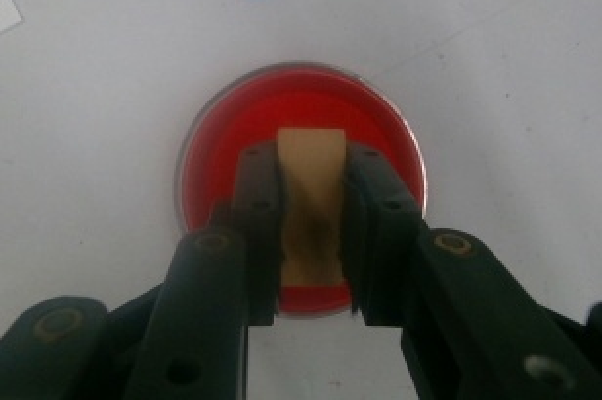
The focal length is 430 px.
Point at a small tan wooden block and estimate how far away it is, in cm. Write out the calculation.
Location: (309, 147)
Opposite edges: (311, 129), (311, 285)
Span in the image = 285 − 129 = 156 px
Real span ≈ 3.6 cm
Depth = focal length × real span ÷ span in the image = 430 × 3.6 ÷ 156 = 9.9 cm
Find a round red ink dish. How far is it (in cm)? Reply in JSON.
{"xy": [290, 94], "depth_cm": 13.6}
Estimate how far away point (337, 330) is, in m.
0.148
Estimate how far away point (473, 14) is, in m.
0.155
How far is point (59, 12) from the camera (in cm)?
14.0
